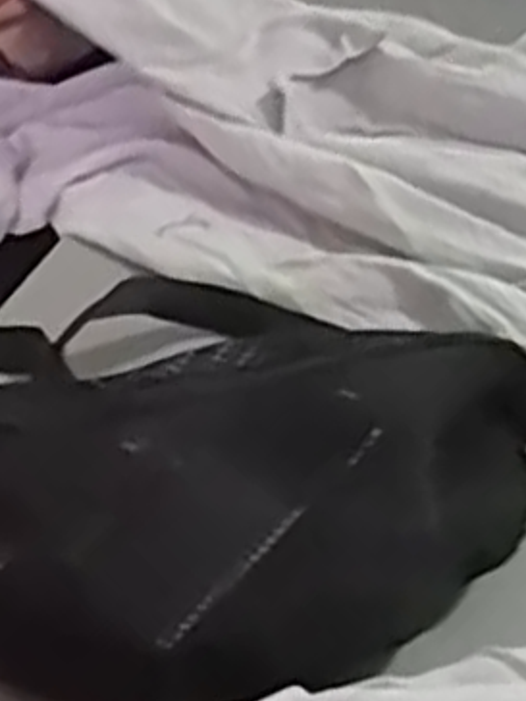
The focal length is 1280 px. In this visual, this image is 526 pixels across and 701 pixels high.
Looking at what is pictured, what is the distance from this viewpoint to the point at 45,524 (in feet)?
1.51

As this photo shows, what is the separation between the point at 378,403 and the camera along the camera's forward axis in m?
0.48

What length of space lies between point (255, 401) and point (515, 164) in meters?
0.27

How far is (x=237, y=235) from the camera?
692 mm

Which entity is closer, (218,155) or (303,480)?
(303,480)

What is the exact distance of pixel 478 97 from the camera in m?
0.72

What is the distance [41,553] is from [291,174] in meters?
0.30

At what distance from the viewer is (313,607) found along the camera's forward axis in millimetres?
448

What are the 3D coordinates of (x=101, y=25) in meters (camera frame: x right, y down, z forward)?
(-0.094, -0.187, 0.749)

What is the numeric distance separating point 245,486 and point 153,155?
0.34 meters

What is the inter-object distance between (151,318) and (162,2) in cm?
23.1

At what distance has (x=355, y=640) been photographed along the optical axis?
441 millimetres

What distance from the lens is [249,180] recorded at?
2.376ft

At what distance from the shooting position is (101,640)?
17.43 inches

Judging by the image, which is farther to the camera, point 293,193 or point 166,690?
point 293,193

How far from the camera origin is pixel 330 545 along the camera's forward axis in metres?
0.46

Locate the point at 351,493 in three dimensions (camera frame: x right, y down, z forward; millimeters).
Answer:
(32, 52, 463)

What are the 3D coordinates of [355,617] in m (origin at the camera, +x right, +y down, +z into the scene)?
(0.032, 0.093, 0.445)

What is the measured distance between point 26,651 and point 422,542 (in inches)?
5.77

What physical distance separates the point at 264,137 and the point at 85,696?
0.36 meters
